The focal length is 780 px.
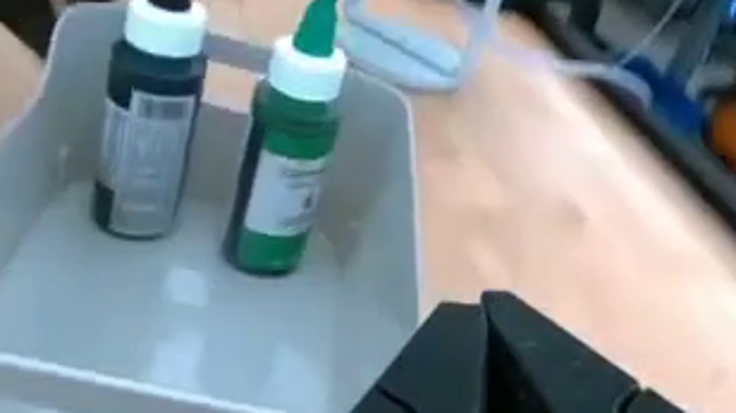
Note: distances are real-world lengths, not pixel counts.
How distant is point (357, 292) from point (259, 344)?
42 mm

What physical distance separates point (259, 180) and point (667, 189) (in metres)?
0.333

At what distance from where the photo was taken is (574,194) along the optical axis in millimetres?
476

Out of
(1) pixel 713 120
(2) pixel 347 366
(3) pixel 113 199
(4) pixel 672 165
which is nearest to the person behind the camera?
(2) pixel 347 366

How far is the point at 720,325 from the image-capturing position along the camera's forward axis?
1.297 feet

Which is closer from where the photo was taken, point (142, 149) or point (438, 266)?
point (142, 149)

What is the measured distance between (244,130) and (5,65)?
172 millimetres

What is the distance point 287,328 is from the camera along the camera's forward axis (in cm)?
30.1

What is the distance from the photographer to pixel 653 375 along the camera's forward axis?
34.5cm

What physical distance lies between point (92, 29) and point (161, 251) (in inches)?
3.54

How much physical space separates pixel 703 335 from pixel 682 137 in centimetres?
23.5

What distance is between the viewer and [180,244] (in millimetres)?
323

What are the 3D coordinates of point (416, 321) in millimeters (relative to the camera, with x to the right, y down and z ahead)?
(15, 34, 230)

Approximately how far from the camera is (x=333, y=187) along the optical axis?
32.8cm

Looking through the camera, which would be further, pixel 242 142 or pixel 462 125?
pixel 462 125

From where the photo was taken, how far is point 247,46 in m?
0.307

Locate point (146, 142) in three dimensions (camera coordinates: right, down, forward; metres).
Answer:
(-0.082, -0.024, 0.294)

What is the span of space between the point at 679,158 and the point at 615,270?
7.26 inches

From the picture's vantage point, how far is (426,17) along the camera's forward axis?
663 mm

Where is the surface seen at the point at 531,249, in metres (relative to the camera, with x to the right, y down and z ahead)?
(0.086, 0.023, 0.406)

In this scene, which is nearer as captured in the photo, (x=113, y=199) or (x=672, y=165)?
(x=113, y=199)

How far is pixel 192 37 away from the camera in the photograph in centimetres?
28.0

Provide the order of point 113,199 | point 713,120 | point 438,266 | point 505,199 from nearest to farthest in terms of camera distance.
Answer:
point 113,199, point 438,266, point 505,199, point 713,120
